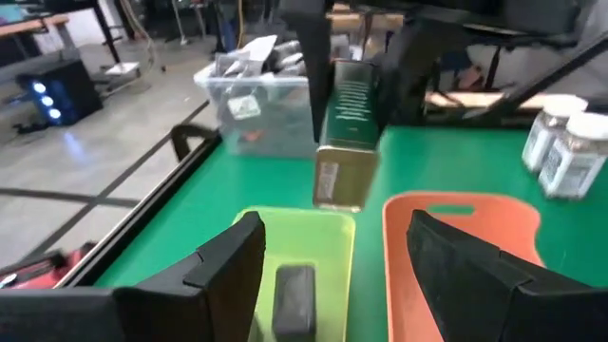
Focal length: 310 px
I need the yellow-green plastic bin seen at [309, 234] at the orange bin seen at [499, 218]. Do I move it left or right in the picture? right
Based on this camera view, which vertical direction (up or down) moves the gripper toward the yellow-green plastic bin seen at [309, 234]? down
